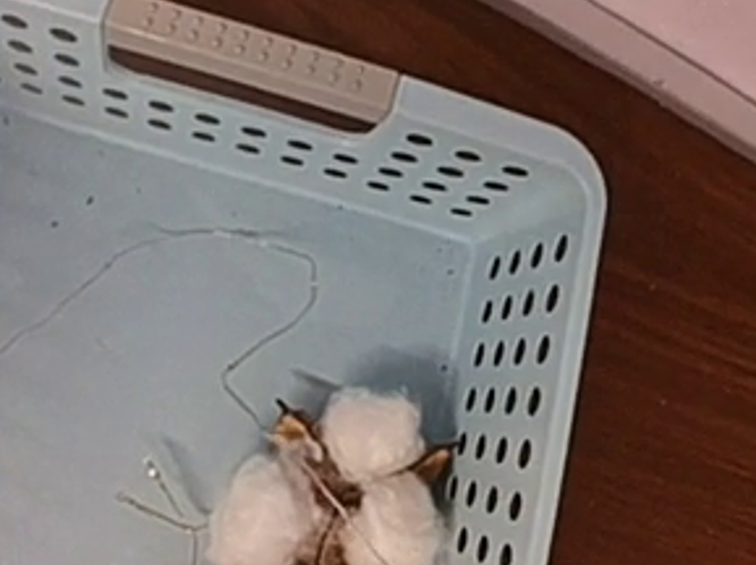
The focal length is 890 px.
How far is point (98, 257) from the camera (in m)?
0.271
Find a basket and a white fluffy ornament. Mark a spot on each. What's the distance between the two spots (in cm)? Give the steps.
Basket: at (35, 228), depth ≈ 26.5 cm
White fluffy ornament: at (367, 427), depth ≈ 26.7 cm
Gap across the image ≈ 12.6 cm
Depth gap = 26.7 − 26.5 = 0.2 cm
Distance = √(gap across the image² + depth gap²) = √(12.6² + 0.2²) = 12.6 cm
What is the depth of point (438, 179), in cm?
27.1
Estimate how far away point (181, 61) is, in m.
0.224
